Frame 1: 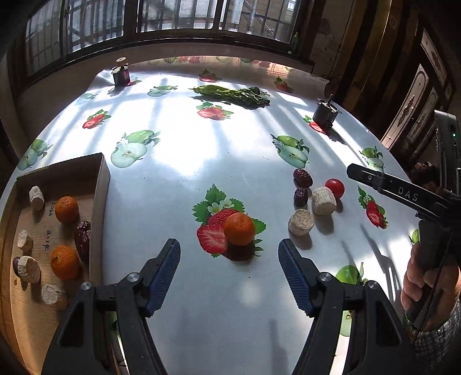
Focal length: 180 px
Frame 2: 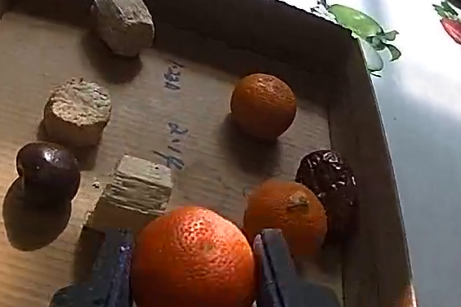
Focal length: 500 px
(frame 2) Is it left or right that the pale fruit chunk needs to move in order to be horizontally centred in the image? right
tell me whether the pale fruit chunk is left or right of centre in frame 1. right
